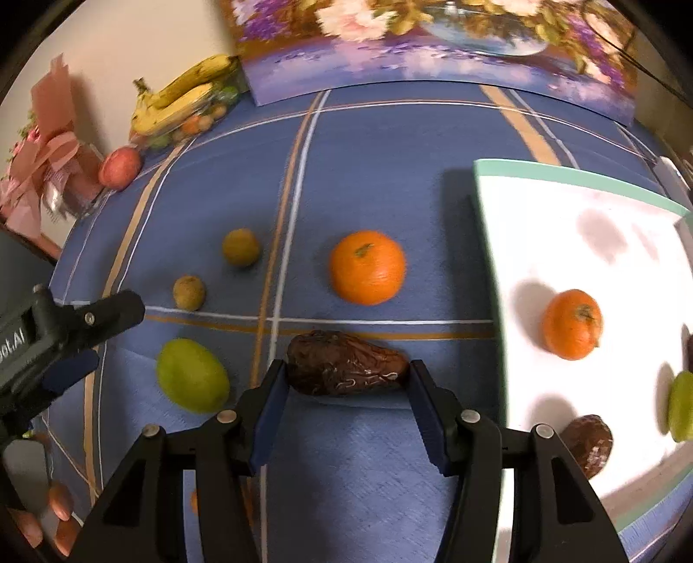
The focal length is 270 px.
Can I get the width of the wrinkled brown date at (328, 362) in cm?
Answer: About 2.7 centimeters
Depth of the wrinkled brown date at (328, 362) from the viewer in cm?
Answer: About 10.7 centimeters
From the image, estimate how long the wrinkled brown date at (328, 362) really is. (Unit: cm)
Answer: About 5.2 centimeters
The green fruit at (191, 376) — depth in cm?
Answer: About 11.7 centimeters
